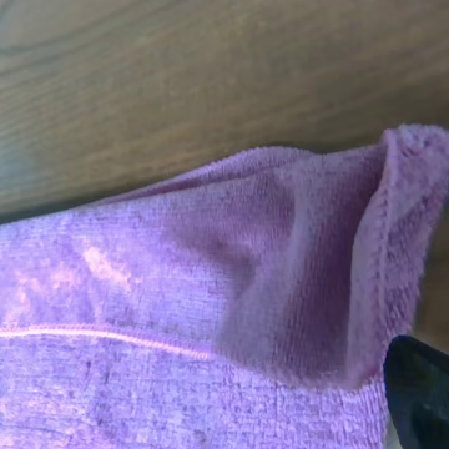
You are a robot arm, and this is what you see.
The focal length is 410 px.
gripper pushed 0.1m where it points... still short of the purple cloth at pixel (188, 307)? No.
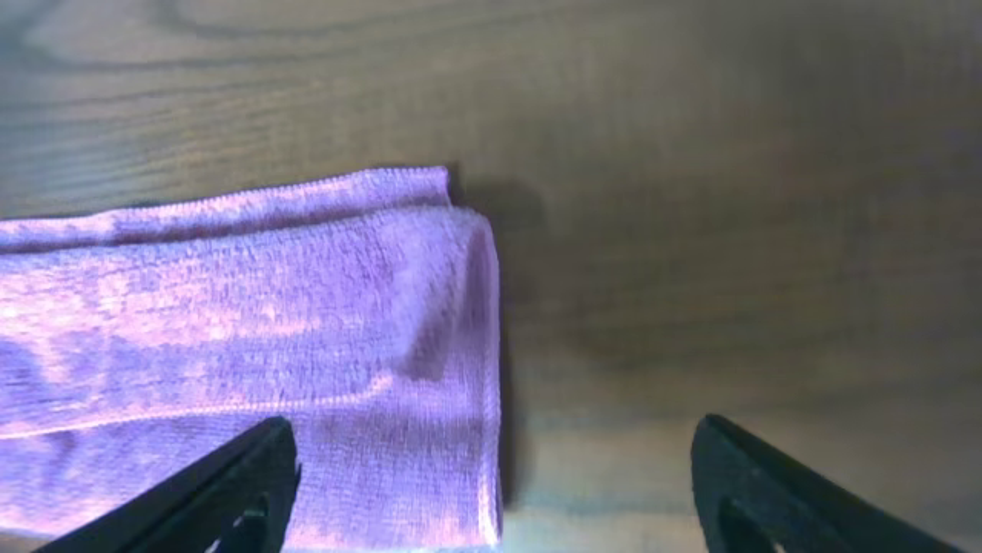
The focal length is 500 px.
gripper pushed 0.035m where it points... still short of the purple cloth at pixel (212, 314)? Yes.
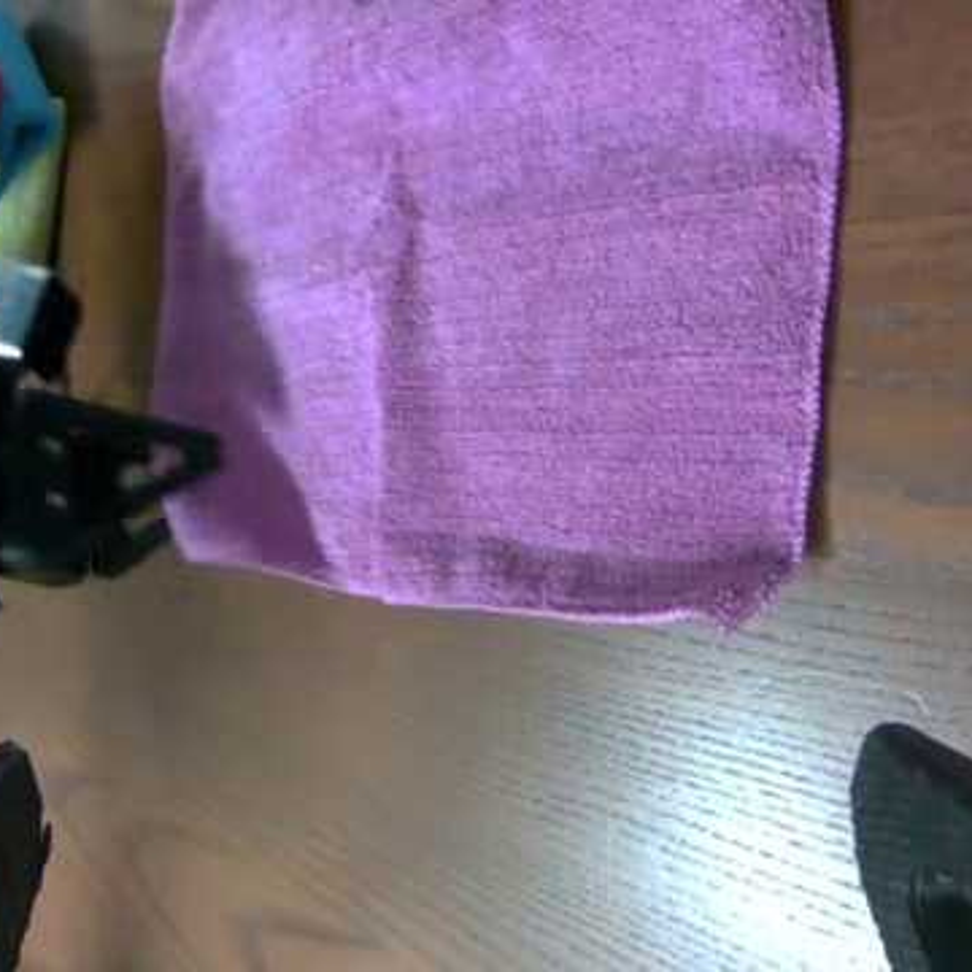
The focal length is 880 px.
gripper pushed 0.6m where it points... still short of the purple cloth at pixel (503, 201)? No.
